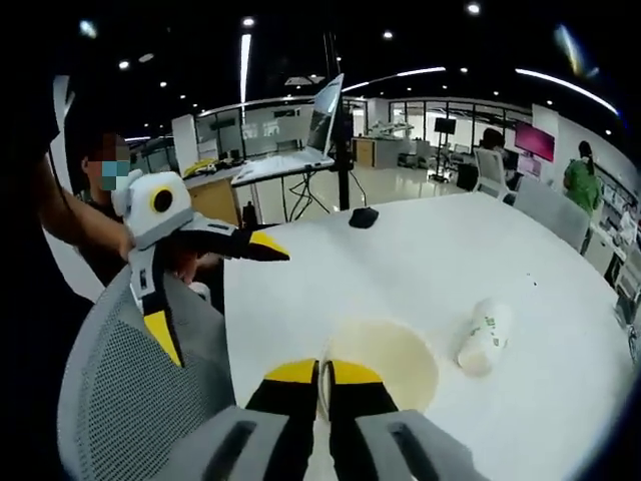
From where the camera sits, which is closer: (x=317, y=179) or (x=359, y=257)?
(x=359, y=257)

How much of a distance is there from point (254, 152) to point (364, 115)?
138.69 inches

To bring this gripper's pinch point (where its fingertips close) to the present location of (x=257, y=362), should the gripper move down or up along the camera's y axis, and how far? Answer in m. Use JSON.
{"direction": "down", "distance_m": 0.078}

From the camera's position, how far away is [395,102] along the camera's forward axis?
16.422 ft

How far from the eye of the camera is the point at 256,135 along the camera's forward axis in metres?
5.259

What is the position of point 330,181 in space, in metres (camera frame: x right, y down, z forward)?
(0.166, -1.436, 3.780)

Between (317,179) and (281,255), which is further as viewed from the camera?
(317,179)

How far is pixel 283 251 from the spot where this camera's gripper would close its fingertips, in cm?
13.6

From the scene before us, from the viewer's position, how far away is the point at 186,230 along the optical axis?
0.659 feet

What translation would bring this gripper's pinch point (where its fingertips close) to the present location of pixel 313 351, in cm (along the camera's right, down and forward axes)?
(-2.1, 6.4, 12.7)

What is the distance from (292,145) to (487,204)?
5.977 m

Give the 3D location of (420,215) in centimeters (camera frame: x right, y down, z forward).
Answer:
(30.1, -13.0, 58.5)

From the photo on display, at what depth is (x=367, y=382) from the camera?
8.3 centimetres

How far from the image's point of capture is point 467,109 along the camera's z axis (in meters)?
3.316

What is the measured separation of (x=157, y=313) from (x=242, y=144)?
259.86 inches

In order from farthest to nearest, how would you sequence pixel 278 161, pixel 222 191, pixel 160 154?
1. pixel 160 154
2. pixel 222 191
3. pixel 278 161

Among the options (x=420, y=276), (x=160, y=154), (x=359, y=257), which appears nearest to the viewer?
(x=420, y=276)

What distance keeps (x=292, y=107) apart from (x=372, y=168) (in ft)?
10.211

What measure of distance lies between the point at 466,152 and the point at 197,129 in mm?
7416

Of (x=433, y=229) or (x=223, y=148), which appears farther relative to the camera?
(x=223, y=148)

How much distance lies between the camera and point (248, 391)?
206mm

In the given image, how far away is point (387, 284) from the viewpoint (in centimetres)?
35.1

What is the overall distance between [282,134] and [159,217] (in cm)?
641.5

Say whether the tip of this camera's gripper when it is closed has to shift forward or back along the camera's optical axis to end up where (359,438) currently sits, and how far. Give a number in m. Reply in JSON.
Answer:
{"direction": "back", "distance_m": 0.081}

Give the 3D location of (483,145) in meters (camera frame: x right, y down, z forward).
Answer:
(3.471, -2.417, 3.033)

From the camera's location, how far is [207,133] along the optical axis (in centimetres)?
494.9

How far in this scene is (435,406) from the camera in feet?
0.561
